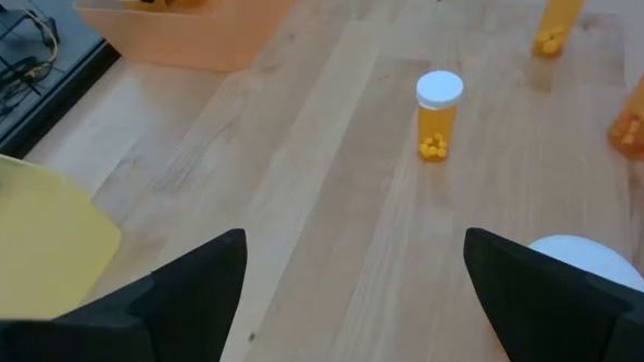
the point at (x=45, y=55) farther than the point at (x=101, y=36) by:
1867 mm
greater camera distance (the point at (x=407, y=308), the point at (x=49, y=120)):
The point at (x=49, y=120)
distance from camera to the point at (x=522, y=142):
245 mm
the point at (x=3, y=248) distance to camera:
283 mm
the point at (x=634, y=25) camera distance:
285 mm
